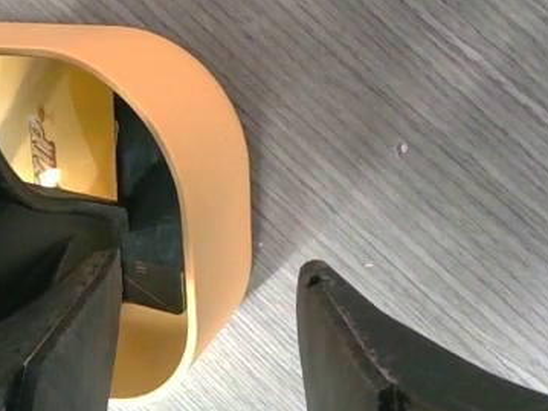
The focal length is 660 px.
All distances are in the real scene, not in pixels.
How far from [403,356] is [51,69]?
14.1 cm

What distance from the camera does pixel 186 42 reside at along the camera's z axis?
181mm

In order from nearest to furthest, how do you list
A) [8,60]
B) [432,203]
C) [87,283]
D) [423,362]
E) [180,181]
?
[423,362]
[87,283]
[180,181]
[432,203]
[8,60]

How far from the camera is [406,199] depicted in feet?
0.568

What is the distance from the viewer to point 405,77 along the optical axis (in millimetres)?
162

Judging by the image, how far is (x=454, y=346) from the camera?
184 millimetres

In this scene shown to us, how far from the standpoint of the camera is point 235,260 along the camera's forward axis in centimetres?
17.7

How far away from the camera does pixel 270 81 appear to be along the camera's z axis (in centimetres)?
17.6

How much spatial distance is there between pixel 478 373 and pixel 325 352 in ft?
0.094

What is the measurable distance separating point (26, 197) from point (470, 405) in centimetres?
10.3

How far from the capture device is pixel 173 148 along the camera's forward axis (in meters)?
0.144

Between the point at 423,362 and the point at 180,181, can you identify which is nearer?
the point at 423,362

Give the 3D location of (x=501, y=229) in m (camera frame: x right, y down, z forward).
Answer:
(0.055, 0.006, 0.167)

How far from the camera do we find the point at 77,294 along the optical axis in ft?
0.375

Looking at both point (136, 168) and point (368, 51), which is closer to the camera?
point (368, 51)

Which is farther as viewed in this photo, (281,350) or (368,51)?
(281,350)

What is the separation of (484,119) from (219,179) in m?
0.064

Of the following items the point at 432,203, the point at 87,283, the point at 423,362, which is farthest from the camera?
the point at 432,203

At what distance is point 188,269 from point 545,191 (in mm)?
85

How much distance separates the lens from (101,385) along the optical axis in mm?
120

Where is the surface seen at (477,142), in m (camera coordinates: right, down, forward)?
(0.048, -0.015, 0.161)

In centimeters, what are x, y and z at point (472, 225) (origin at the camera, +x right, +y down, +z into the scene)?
(4.9, 0.5, 16.9)

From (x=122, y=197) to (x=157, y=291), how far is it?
0.105 feet
